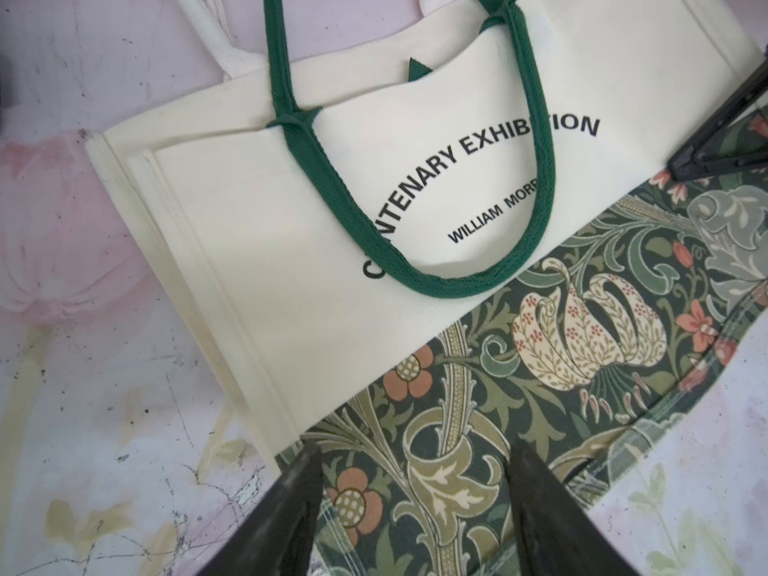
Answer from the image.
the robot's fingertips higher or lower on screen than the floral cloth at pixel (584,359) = lower
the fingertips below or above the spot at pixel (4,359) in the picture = below
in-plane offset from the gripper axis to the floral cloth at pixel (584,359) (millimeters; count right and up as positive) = (122, -71)
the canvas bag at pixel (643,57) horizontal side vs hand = right
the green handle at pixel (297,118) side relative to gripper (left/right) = left
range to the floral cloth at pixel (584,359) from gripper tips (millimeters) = 189
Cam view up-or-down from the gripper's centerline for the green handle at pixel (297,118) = up
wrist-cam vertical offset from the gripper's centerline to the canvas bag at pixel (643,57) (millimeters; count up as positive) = 117
